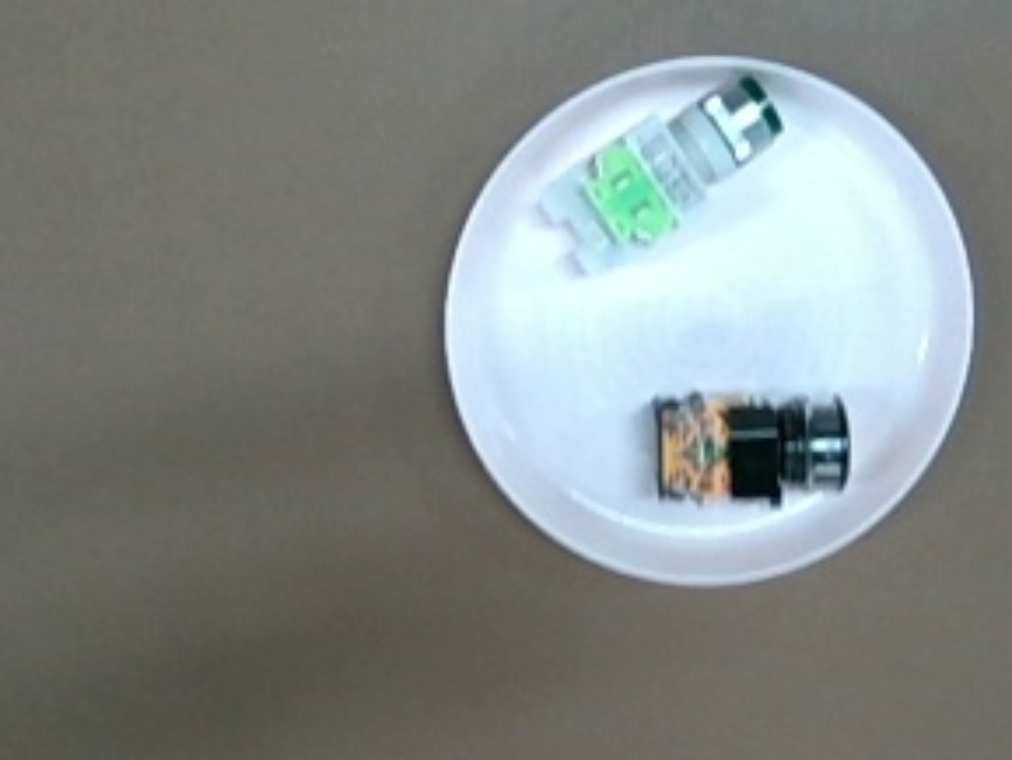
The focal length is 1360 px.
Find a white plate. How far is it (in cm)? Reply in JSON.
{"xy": [817, 285], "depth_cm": 48.5}
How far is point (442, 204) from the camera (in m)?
0.48
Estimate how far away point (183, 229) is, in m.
0.48
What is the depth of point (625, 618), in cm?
50.8
